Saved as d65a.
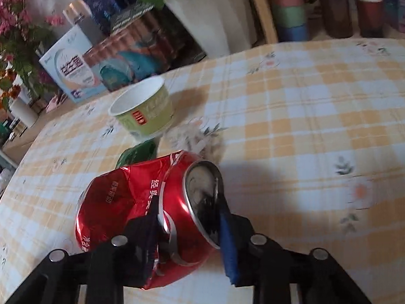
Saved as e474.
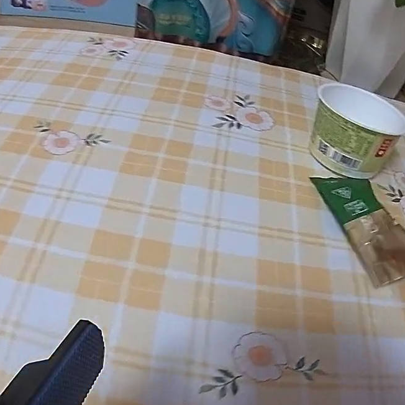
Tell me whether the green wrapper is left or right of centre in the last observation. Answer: right
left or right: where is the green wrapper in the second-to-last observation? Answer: left
